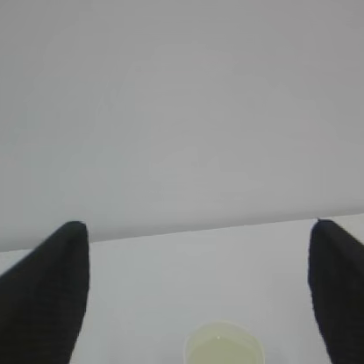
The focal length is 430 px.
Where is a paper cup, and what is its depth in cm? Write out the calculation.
Pixel: (224, 344)
Opposite edges: (187, 342), (259, 342)
Size in pixels = 259 - 187 = 72 px
Physical size: about 6.0 cm
Distance = focal length * physical size / size in pixels = 430 * 6.0 / 72 = 35.8 cm
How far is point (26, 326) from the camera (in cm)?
7.8
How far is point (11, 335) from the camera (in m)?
0.073
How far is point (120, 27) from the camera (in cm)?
49.4
